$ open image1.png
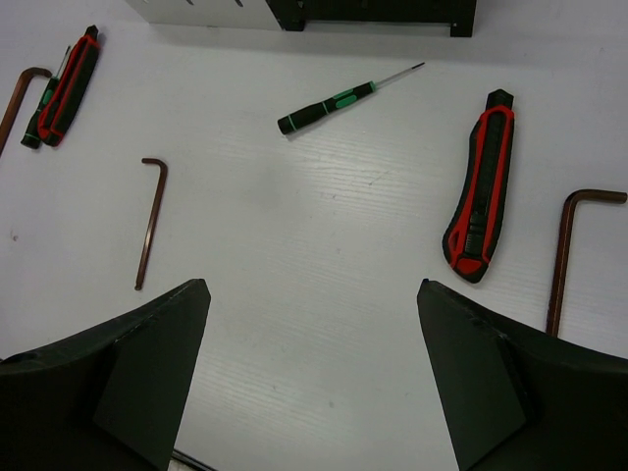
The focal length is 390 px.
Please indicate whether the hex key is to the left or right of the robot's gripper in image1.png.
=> right
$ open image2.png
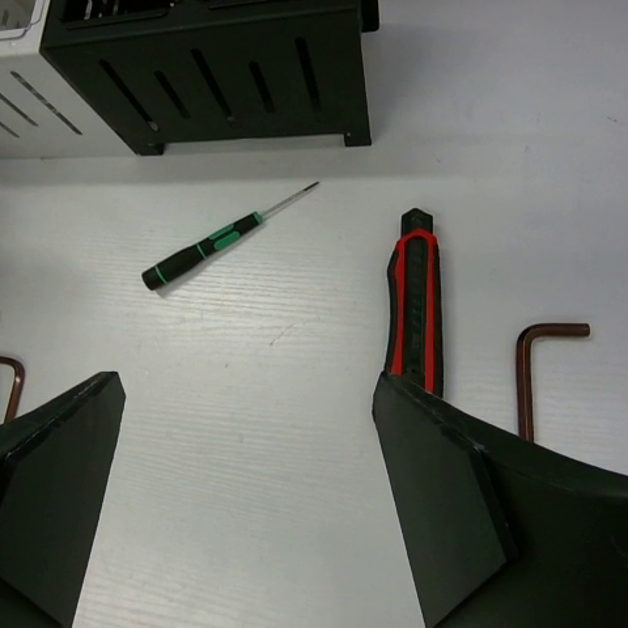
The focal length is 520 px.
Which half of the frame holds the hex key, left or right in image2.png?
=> right
